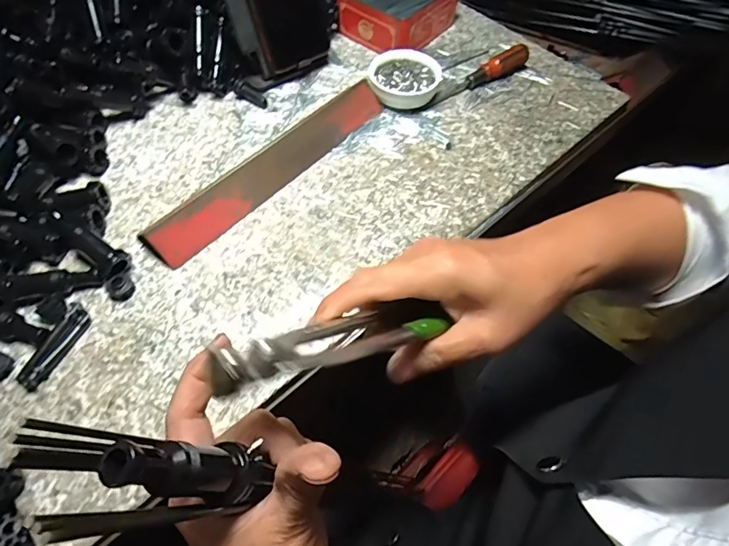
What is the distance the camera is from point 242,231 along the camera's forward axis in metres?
0.383

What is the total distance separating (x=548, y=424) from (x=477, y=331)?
0.107 m

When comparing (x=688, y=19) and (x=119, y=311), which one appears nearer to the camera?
(x=119, y=311)

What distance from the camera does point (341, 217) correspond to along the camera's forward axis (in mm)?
395

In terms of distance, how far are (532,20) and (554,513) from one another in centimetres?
58.9

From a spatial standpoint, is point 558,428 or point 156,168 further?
point 156,168

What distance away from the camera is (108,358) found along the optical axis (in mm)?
319

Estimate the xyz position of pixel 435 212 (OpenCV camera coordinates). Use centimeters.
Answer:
(6.3, -5.3, 40.1)

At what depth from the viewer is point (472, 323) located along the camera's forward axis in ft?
0.789

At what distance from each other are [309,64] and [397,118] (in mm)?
114

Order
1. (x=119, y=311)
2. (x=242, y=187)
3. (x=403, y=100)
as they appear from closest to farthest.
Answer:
(x=119, y=311) < (x=242, y=187) < (x=403, y=100)

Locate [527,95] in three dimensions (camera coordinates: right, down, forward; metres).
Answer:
(0.178, -0.194, 0.497)

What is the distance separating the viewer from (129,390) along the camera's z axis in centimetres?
30.8

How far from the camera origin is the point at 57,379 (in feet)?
1.014

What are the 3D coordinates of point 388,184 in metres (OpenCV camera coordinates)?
(0.022, -0.082, 0.417)

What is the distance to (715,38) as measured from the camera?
503mm

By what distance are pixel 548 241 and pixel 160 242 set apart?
28.0 cm

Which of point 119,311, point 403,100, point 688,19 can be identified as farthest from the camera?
point 688,19

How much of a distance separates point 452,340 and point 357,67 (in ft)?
1.263

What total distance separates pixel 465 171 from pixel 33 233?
0.364 meters

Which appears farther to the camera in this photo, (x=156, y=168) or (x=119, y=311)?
(x=156, y=168)

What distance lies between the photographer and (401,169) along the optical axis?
1.404ft

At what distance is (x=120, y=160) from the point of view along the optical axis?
1.380 feet
